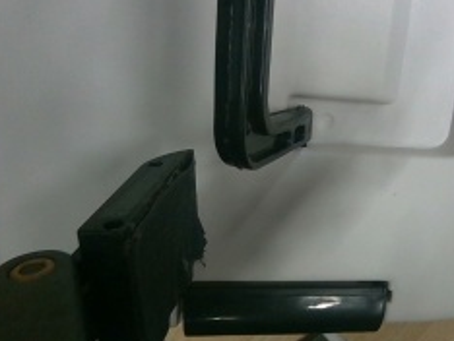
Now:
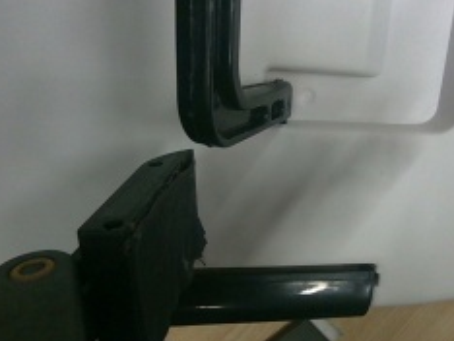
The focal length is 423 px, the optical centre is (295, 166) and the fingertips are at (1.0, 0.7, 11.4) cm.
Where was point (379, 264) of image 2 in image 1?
[392, 281]
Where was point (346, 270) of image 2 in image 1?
[360, 286]
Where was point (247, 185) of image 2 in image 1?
[268, 203]
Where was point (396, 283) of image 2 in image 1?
[408, 300]
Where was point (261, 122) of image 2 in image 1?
[284, 145]
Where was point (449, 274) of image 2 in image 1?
out of view
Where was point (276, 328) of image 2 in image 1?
out of view
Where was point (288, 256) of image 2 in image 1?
[304, 272]
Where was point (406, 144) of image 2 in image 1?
[420, 166]
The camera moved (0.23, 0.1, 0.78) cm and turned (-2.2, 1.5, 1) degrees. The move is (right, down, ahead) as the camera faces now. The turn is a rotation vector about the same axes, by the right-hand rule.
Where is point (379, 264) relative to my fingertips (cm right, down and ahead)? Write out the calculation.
Same point in image 1: (392, 281)
Lens distortion: small
Without the rotation = (392, 281) rotated by (2.2, -1.5, -1) degrees = (381, 262)
Shift in x = 381 - 379 = 2 px, too small to triangulate
Estimated depth ≈ 13.6 cm
Right of the camera = (x - centre x) · depth / focal length = (379 - 295) · 13.6 / 423 = 2.7 cm
Down from the camera = (y - centre y) · depth / focal length = (264 - 166) · 13.6 / 423 = 3.2 cm
Offset = (right, down, depth) - fingertips = (2.7, 3.2, 13.6) - (1.0, 0.7, 11.4) = (1.7, 2.5, 2.2) cm
Between the fingers? no
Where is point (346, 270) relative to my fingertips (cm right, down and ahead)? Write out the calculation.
Same point in image 1: (360, 286)
Lens distortion: small
Without the rotation = (360, 286) rotated by (2.2, -1.5, -1) degrees = (350, 267)
Shift in x = 350 - 346 = 4 px, too small to triangulate
Estimated depth ≈ 13.3 cm
Right of the camera = (x - centre x) · depth / focal length = (346 - 295) · 13.3 / 423 = 1.6 cm
Down from the camera = (y - centre y) · depth / focal length = (270 - 166) · 13.3 / 423 = 3.3 cm
Offset = (right, down, depth) - fingertips = (1.6, 3.3, 13.3) - (1.0, 0.7, 11.4) = (0.6, 2.6, 1.9) cm
Between the fingers? no
